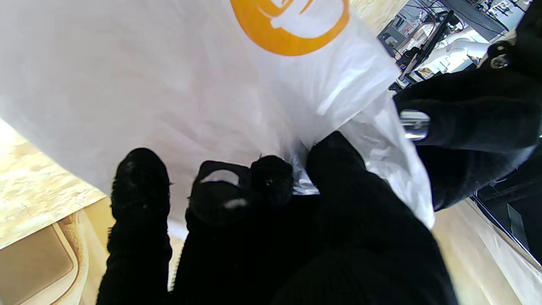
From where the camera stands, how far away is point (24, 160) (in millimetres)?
238

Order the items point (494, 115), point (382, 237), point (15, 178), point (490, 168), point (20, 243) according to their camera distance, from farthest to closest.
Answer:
1. point (20, 243)
2. point (15, 178)
3. point (490, 168)
4. point (494, 115)
5. point (382, 237)

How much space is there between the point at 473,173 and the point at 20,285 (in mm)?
517

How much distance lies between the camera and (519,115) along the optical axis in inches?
4.13

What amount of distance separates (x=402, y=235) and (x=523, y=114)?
4.13 inches

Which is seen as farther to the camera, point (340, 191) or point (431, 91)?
point (431, 91)

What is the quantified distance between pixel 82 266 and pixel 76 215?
90mm

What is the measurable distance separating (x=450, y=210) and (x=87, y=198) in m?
1.031

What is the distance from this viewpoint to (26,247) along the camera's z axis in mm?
341

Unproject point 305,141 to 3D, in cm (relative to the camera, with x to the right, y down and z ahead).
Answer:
(2.1, -0.4, 10.8)

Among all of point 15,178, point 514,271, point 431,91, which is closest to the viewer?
point 431,91

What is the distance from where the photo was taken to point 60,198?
1.097ft

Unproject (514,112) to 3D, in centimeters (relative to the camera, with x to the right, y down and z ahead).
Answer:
(11.7, -1.8, 10.5)

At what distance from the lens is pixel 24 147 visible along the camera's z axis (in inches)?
8.89

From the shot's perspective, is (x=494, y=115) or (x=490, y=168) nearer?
(x=494, y=115)

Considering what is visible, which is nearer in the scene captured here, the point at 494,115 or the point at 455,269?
the point at 494,115

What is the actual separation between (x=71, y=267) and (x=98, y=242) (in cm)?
4.8

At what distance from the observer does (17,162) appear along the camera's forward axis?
235 mm

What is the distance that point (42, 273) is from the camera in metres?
0.329

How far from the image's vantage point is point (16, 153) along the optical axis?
22.5cm

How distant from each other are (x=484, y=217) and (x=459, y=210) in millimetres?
160

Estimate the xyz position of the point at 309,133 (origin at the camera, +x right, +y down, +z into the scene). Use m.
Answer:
(0.023, -0.009, 0.109)

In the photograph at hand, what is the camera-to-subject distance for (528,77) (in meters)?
0.138
